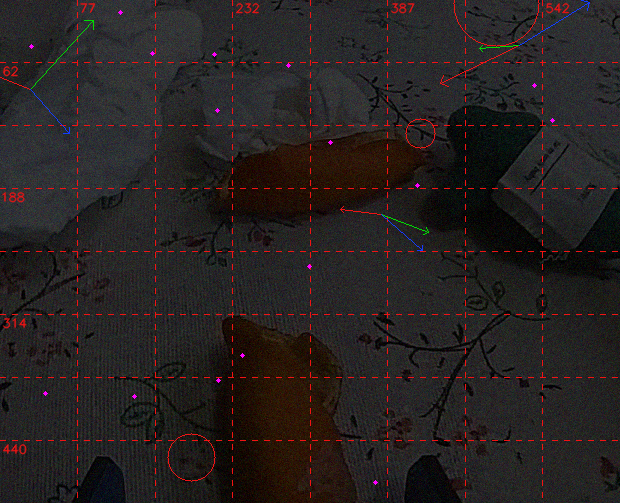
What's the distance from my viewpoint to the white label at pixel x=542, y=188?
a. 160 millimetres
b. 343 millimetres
a.
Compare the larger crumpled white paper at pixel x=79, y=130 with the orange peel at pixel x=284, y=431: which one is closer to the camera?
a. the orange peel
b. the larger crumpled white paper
a.
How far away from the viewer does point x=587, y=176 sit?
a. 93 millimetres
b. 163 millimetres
b.
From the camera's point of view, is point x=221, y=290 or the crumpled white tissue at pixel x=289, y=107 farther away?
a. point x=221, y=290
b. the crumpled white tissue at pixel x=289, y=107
b.
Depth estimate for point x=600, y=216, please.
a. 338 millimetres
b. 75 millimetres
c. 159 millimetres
c.
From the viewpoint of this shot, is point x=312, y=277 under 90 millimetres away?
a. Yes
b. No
b.
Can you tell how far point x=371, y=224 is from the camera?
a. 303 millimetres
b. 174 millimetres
b.
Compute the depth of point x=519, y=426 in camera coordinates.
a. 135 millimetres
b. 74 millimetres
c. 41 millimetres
a.
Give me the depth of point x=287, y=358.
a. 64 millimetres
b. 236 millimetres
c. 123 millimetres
c.
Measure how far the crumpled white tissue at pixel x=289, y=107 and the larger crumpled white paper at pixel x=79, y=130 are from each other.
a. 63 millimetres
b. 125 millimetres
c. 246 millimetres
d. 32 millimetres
a.
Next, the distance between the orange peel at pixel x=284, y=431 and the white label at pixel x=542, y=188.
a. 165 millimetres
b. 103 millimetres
b.
